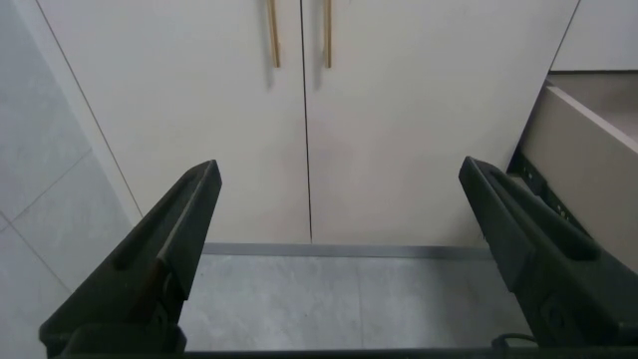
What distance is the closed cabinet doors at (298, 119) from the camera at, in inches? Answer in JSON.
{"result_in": 24.2}
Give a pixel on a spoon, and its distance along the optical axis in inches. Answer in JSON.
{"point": null, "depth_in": null}
